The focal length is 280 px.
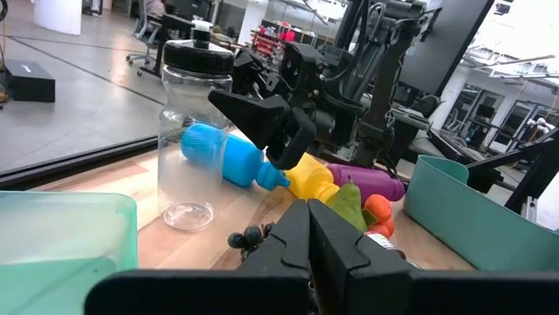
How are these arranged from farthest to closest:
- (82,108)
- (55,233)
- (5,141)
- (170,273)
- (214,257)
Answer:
(82,108) > (5,141) > (214,257) > (55,233) > (170,273)

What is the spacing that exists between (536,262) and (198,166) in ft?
1.638

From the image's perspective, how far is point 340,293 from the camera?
0.067m

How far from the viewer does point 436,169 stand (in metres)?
0.542

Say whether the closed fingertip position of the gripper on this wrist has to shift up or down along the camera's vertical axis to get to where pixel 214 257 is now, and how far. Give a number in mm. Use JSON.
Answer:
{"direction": "down", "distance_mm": 94}

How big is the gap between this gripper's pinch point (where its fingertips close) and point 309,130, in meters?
0.193

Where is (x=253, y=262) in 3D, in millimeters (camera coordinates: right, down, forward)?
(-6, 22, 61)

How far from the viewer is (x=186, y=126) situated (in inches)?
11.63

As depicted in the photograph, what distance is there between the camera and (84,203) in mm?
252

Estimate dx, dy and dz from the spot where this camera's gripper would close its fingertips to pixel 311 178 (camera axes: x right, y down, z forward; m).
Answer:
(0.038, 0.012, 0.359)

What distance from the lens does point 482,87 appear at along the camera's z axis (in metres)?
4.631

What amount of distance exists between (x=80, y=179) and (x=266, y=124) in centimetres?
27.6

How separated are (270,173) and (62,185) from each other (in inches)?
11.22

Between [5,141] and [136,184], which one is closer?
[136,184]

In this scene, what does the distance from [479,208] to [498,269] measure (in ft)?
0.323

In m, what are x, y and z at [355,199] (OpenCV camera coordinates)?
(0.110, 0.059, 0.419)

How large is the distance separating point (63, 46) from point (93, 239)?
5.154 meters

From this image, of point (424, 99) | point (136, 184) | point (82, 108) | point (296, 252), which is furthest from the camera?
point (82, 108)

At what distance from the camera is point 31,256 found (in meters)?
0.252

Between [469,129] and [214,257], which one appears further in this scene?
[469,129]

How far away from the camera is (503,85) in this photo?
449.8cm

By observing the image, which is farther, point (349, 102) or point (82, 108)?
point (82, 108)

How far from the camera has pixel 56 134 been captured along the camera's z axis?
2.092 metres

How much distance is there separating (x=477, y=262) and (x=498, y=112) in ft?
17.439

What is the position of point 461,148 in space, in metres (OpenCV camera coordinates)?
(0.709, -0.046, 1.107)

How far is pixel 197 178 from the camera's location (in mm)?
324

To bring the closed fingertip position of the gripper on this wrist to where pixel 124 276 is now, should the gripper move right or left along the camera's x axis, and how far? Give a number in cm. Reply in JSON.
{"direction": "left", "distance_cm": 2.9}
